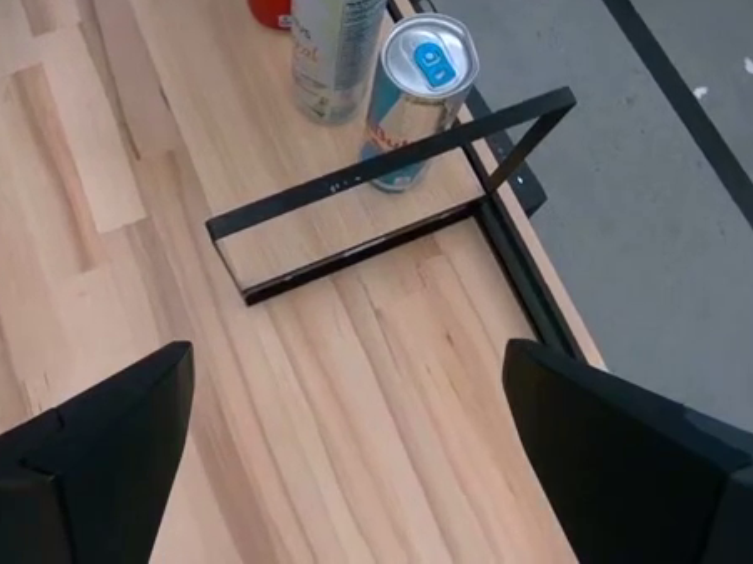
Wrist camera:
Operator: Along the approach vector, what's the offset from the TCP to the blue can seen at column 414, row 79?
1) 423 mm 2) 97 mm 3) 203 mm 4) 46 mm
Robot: 3) 203 mm
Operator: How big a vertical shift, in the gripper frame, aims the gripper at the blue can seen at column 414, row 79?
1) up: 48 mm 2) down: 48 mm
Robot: 1) up: 48 mm
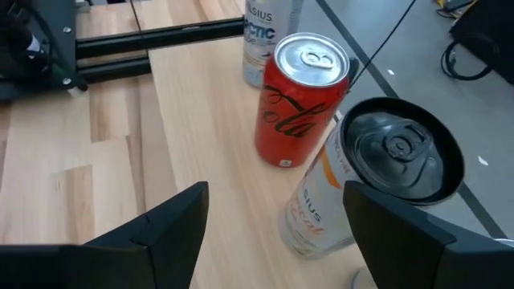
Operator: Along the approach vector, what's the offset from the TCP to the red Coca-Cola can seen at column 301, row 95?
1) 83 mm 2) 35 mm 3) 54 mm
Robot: 1) 83 mm
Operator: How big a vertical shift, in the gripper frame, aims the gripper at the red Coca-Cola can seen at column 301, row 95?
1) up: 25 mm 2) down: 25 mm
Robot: 1) up: 25 mm
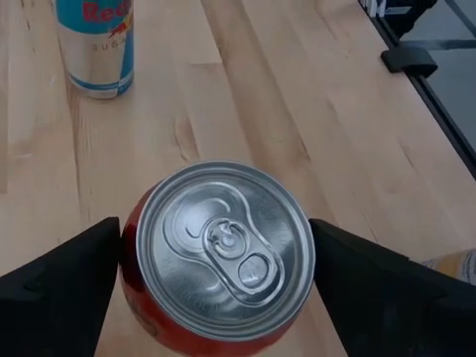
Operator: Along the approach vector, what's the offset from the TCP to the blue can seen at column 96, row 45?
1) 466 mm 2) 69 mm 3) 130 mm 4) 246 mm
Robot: 3) 130 mm
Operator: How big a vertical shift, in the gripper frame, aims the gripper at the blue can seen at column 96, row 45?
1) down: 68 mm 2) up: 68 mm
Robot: 2) up: 68 mm
